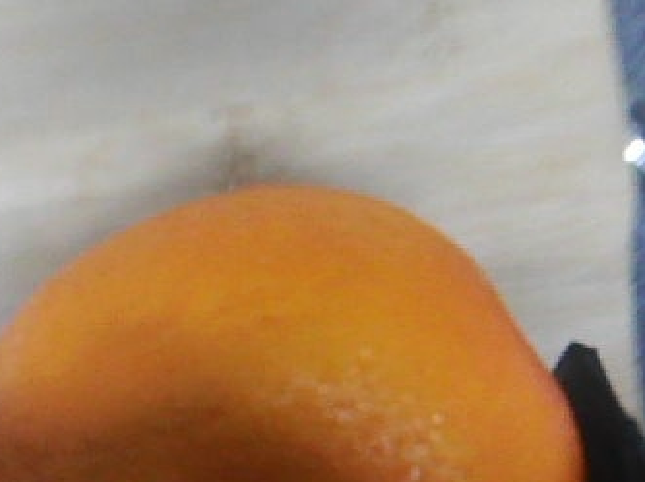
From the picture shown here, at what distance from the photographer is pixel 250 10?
6.63 inches

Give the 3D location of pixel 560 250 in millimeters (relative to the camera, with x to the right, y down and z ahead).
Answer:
(43, 2, 174)

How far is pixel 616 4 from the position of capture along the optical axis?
0.194 meters

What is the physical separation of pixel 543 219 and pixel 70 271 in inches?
3.83

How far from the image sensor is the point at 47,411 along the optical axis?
0.090 metres

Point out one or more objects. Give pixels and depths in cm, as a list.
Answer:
- orange (272,471): 8.4 cm

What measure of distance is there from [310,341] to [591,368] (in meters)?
0.044

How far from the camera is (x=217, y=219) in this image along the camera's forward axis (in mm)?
104

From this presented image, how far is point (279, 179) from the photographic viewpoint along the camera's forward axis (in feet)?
0.551

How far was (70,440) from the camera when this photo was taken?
8.8 centimetres

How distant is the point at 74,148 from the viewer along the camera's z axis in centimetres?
16.3

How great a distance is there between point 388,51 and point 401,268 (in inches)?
3.18

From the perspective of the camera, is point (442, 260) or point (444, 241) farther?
point (444, 241)

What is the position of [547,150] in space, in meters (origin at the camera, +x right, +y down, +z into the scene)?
(0.041, -0.016, 0.175)

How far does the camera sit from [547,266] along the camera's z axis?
173mm

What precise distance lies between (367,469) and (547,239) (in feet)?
0.324

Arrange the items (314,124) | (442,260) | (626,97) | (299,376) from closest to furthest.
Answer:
(299,376)
(442,260)
(314,124)
(626,97)

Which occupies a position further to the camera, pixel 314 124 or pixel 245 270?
pixel 314 124
